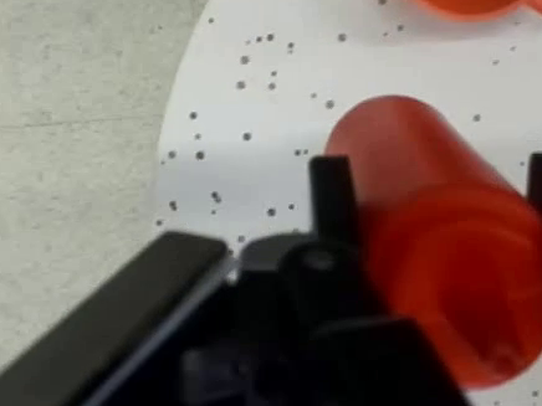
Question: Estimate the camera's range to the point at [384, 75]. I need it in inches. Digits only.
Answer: 13.2

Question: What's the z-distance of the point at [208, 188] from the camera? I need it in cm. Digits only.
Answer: 34.9

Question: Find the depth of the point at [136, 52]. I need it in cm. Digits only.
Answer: 89.0

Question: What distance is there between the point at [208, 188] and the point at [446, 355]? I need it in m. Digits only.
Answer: 0.221

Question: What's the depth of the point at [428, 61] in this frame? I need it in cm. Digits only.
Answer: 33.4

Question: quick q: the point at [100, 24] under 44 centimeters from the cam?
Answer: No.

